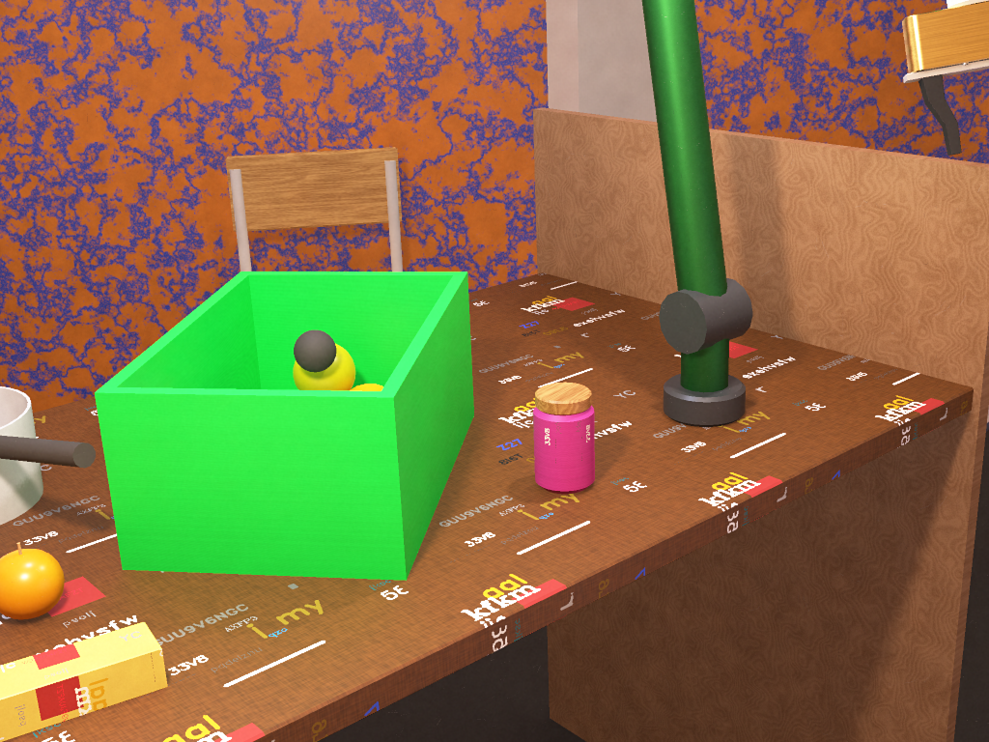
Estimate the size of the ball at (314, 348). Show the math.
True span ≈ 4.2 cm
Edges: (314, 329), (314, 371)
Span in the image = 371 - 329 = 42 px
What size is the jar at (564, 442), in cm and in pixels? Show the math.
True span ≈ 10.8 cm
Edges: (564, 383), (564, 493)
Span in the image = 493 - 383 = 110 px
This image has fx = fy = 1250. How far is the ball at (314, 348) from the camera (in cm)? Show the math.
Distance from the camera = focal length * true span / span in the image = 1250 * 4.2 / 42 = 125.0 cm
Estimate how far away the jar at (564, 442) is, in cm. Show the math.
Distance from the camera = focal length * true span / span in the image = 1250 * 10.8 / 110 = 122.7 cm
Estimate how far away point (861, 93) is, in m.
3.463
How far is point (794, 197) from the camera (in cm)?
158.6
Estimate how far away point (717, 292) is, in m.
1.350
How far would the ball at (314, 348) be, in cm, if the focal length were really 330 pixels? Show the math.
Distance from the camera = focal length * true span / span in the image = 330 * 4.2 / 42 = 33.0 cm
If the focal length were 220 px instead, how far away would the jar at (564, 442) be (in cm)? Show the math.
Distance from the camera = focal length * true span / span in the image = 220 * 10.8 / 110 = 21.6 cm
